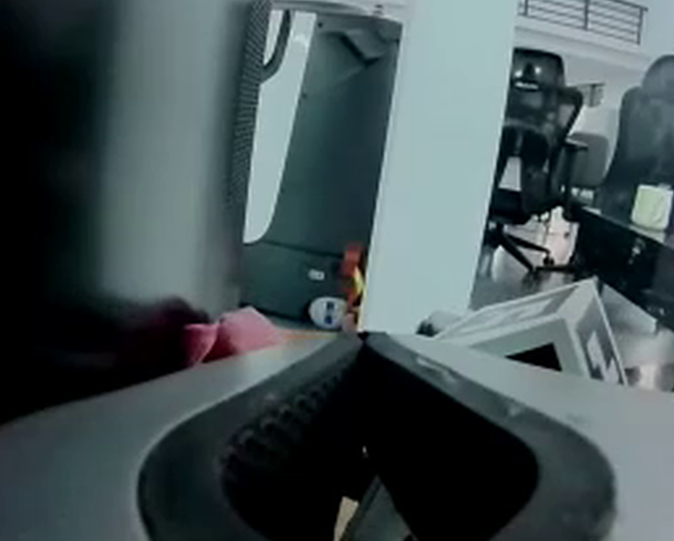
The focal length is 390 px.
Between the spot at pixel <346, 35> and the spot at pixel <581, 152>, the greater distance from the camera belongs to the spot at pixel <581, 152>.
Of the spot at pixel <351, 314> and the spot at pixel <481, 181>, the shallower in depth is the spot at pixel <481, 181>.
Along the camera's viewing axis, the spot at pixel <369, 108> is 1109 millimetres out.
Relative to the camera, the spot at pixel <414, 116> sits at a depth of 710 millimetres.
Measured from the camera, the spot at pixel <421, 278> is 849 millimetres away.
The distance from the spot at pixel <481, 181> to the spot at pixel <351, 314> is 697 millimetres.
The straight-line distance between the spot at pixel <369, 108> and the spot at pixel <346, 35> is 239 millimetres.
